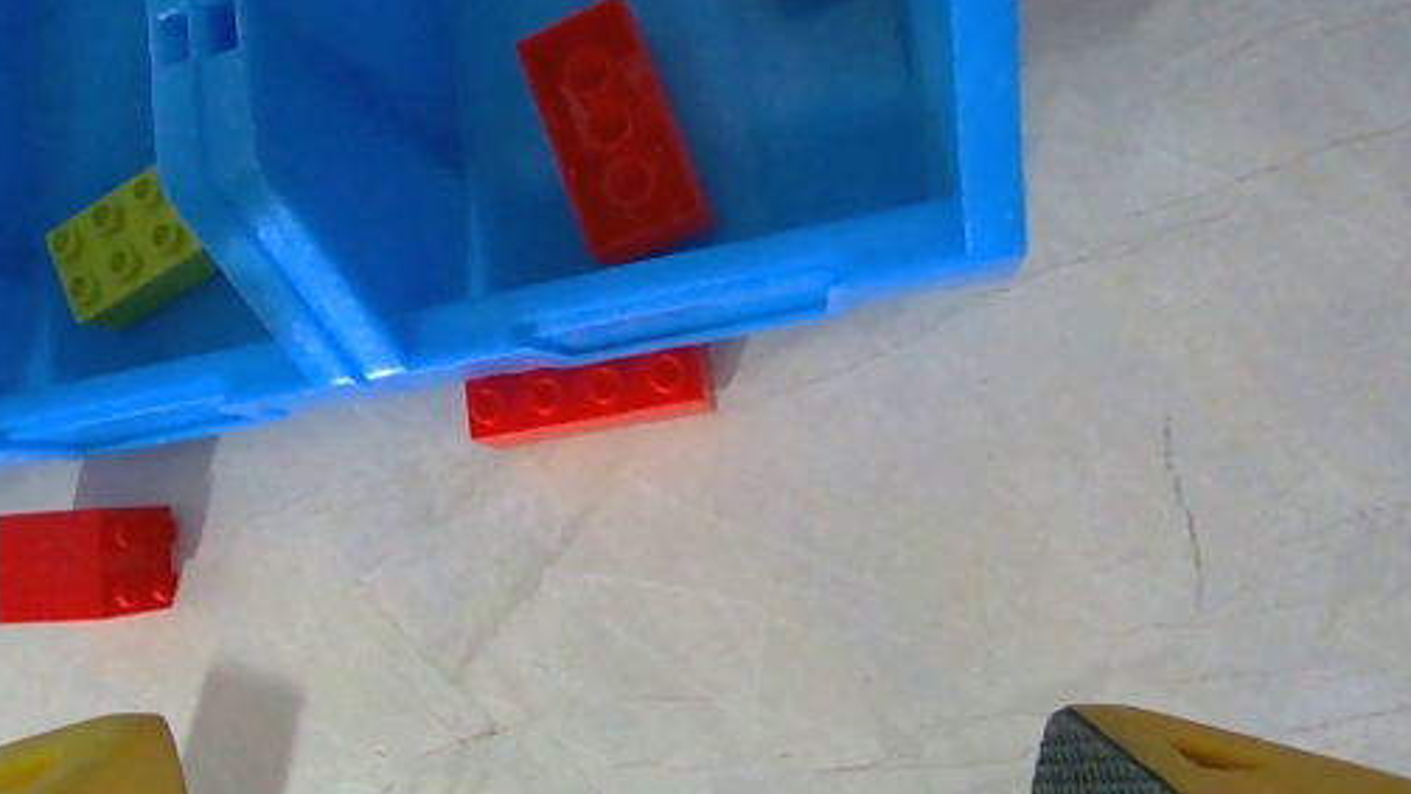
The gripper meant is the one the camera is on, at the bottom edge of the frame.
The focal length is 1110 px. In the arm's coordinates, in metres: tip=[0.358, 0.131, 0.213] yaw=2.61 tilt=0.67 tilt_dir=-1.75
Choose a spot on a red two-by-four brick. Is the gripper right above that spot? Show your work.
Red two-by-four brick: pixel (590, 71)
Going straight down, the gripper lands at: (815, 616)
Offset right in the picture: about -0.051 m
Offset up in the picture: about 0.143 m
Picture right, in the arm's axes = (cos(yaw), sin(yaw)) = (cos(2.61), sin(2.61)) = (-0.862, 0.507)
Picture up, in the arm's axes = (-sin(yaw), cos(yaw)) = (-0.507, -0.862)
Move = offset right * picture right + offset up * picture up = -0.051 * (-0.862, 0.507) + 0.143 * (-0.507, -0.862) = (-0.029, -0.149) m
New position = tip + move = (0.358, 0.131) + (-0.029, -0.149) = (0.329, -0.018) m
Length of the move = sqrt((-0.029)^2 + (-0.149)^2) = 0.152 m
Lined up (within 0.02 m)? 0.152 >= 0.02, so no
